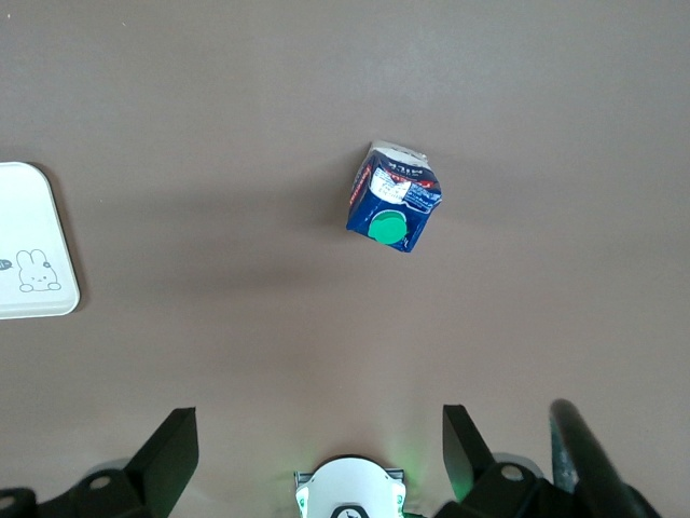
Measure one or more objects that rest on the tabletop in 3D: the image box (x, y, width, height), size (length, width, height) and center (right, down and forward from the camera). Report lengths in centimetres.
blue milk carton: [346, 141, 96, 112]; [8.5, 7.0, 20.7]; [4.4, -8.2, 45.9] cm

